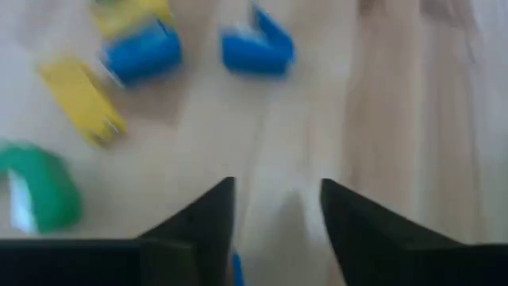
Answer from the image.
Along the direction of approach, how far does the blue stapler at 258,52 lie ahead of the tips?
1.8 in.

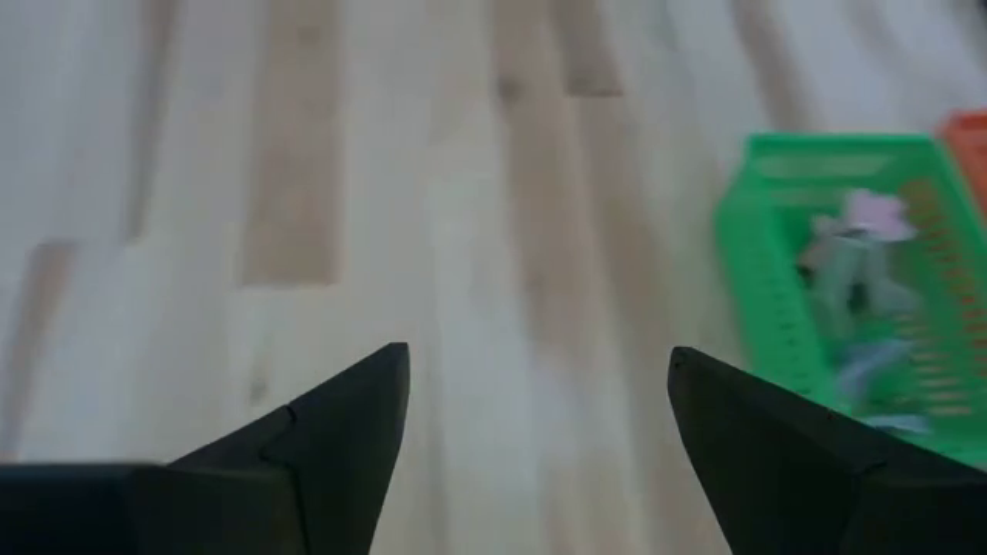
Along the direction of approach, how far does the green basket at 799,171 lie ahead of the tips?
6.6 in.

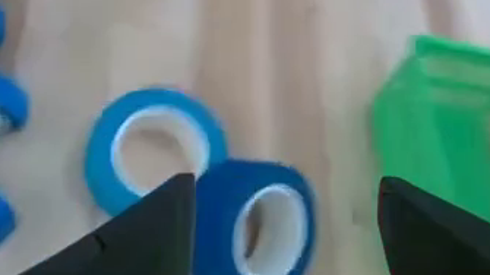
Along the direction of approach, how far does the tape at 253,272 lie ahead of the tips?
3.0 in.

